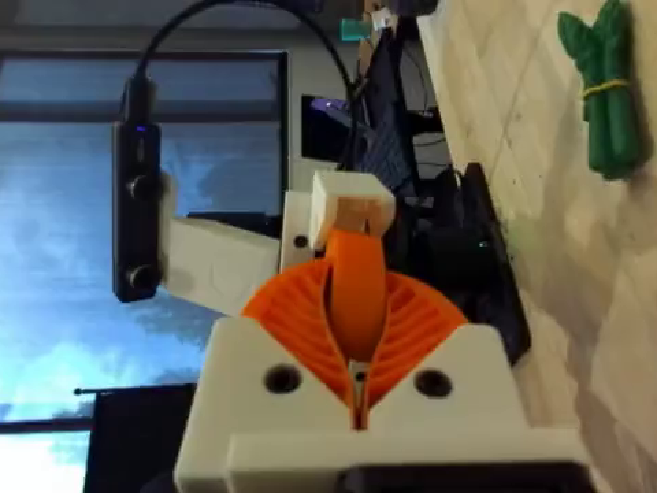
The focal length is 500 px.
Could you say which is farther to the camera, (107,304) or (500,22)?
(107,304)

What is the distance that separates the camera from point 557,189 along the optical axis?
13.50 inches

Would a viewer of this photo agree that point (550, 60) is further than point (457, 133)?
No

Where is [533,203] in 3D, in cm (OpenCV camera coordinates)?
(15.6, -3.3, 37.7)

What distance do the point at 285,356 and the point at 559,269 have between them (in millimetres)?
284

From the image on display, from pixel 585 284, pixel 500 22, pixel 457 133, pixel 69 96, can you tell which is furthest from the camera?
pixel 69 96

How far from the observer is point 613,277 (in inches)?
11.19

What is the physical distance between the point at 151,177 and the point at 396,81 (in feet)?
1.486

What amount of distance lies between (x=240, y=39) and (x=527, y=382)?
1073 millimetres

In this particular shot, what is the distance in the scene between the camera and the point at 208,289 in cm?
34.4

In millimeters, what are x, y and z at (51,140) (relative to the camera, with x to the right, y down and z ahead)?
(-708, -272, 1296)

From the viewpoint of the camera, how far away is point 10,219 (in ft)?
4.343

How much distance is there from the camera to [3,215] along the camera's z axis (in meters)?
1.322

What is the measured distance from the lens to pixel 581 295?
31.8cm

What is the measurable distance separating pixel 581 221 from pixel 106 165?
4.114ft

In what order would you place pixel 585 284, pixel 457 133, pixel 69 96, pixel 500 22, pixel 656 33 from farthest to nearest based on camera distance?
pixel 69 96
pixel 457 133
pixel 500 22
pixel 585 284
pixel 656 33

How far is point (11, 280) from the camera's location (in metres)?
1.326

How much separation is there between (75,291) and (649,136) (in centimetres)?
138.1

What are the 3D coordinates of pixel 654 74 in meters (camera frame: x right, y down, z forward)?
(0.165, -0.087, 0.247)

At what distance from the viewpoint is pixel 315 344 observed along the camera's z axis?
0.405ft

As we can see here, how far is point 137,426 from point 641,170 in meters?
1.185

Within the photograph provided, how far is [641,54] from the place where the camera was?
257 mm

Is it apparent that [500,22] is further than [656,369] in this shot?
Yes
